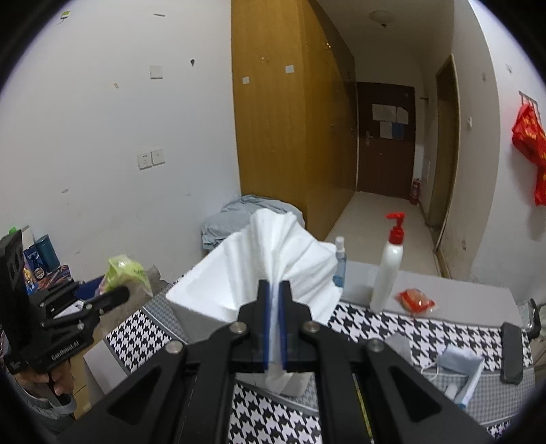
Query: Point (207, 111) or point (104, 194): which one is nearer the camera?
1) point (104, 194)
2) point (207, 111)
Result: 1) point (104, 194)
Query: Please tell me the depth of point (439, 136) as seen from the camera.
1) 1.05 m
2) 1.72 m
Result: 2) 1.72 m
Query: Tell me if point (272, 255) is nearer to the camera than 0.3 m.
1) Yes
2) No
Result: 1) Yes
Query: I'm checking: point (379, 103) further than 5.8 m from the camera?
1) No
2) Yes
Result: 1) No
